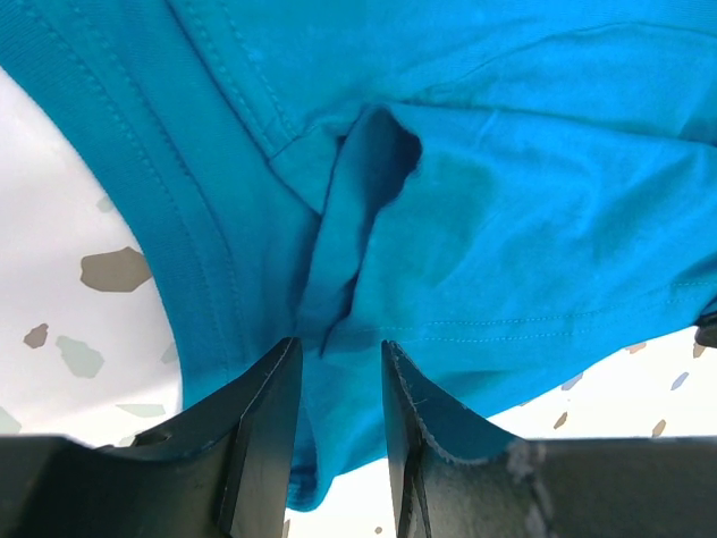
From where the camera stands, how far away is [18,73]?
3.81 inches

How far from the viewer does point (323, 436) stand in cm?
16.6

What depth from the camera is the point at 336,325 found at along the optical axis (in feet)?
0.494

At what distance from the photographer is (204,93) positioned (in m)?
0.110

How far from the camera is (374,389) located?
0.552 ft

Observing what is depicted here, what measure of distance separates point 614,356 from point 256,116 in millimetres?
221

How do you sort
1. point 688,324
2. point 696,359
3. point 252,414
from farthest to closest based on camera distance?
point 696,359 > point 688,324 > point 252,414

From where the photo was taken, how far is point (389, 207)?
0.128 metres

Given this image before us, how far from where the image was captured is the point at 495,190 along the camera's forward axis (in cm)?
13.0

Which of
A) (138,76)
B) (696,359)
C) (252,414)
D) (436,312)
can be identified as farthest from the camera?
(696,359)

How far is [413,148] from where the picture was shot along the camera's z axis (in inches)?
4.98

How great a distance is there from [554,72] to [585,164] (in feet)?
0.105

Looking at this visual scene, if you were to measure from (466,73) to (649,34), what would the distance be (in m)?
0.069

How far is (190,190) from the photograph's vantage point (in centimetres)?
11.9

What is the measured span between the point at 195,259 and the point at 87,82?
0.051 metres

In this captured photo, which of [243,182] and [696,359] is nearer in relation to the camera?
[243,182]

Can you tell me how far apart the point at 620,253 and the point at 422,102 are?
0.099 m

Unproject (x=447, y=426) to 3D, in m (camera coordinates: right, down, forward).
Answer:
(0.016, 0.028, 0.077)

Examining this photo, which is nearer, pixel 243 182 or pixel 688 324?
pixel 243 182

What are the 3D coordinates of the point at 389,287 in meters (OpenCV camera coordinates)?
(0.010, 0.006, 0.145)

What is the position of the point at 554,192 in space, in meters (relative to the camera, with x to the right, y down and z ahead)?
(0.065, -0.025, 0.146)

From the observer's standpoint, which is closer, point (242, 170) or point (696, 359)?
point (242, 170)

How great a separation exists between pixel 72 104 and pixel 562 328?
0.175 meters
